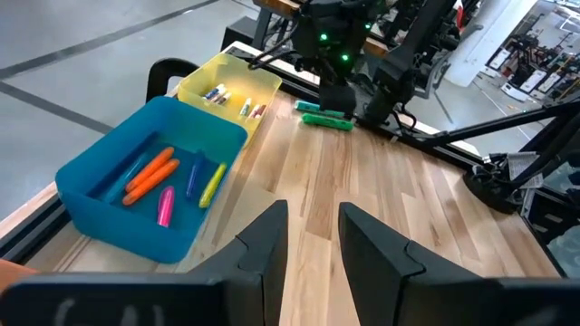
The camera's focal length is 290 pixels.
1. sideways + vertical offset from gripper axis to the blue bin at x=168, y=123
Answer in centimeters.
17.8 cm left; 2.6 cm down
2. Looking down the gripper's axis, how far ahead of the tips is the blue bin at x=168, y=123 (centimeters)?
Approx. 29.4 cm
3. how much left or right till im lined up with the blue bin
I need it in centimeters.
17.8 cm left
